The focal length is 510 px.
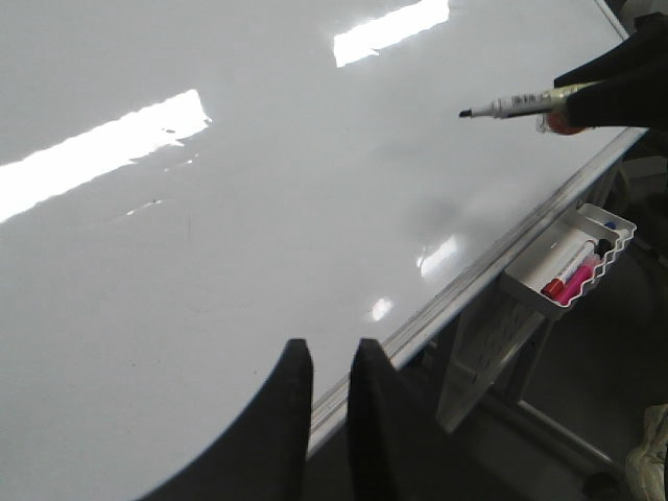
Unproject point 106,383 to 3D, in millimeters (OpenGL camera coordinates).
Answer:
(-110, -74, -251)

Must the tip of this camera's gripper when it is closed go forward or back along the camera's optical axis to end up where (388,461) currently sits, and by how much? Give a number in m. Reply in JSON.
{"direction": "back", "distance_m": 0.047}

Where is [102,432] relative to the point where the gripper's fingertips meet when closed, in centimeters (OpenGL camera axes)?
(-10.8, -6.2, -12.6)

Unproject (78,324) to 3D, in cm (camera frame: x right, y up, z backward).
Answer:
(-12.6, -4.6, -25.5)

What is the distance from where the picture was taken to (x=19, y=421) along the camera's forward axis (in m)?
0.229

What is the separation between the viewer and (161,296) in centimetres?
27.9

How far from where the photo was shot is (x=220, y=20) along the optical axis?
14.62 inches

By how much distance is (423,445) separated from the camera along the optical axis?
0.073 meters

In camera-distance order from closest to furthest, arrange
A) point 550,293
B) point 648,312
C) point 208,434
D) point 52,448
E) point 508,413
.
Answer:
point 52,448, point 208,434, point 550,293, point 508,413, point 648,312

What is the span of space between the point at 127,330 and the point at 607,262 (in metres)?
0.619

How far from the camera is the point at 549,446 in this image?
4.145ft

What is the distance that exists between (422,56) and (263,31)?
158mm

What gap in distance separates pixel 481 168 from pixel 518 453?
1028 mm

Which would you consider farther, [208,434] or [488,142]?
[488,142]

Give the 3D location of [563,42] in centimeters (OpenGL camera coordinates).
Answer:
(27.3, 22.4, -62.1)

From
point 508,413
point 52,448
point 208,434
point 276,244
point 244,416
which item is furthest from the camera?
point 508,413

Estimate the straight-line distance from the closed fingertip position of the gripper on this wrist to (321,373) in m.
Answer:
0.198

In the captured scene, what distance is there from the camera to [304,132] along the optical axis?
1.215ft

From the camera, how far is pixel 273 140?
354 millimetres

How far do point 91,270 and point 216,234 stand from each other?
70 millimetres

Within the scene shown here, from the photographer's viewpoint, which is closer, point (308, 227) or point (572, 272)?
point (308, 227)

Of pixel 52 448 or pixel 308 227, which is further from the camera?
pixel 308 227

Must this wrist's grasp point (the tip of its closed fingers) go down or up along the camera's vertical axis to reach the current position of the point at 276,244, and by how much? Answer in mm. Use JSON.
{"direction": "up", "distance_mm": 24}

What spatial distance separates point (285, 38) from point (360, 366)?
13.64 inches

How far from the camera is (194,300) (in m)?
0.286

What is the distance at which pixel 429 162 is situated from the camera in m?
0.425

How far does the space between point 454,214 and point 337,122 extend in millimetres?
120
